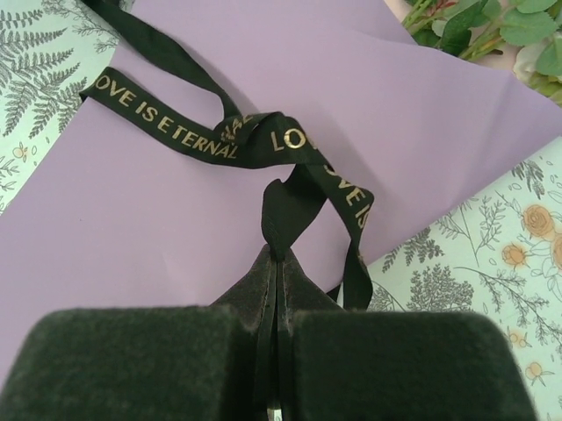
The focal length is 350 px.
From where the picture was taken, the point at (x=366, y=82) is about 10.1 inches away.
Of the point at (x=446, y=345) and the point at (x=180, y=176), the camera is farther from the point at (x=180, y=176).
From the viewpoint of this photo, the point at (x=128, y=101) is 9.3 inches away.
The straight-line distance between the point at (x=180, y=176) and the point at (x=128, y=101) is 2.4 inches.
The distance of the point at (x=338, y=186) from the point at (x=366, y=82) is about 4.7 inches.
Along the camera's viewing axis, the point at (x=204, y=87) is 9.6 inches out.
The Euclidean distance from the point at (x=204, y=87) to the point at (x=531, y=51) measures 10.9 inches.
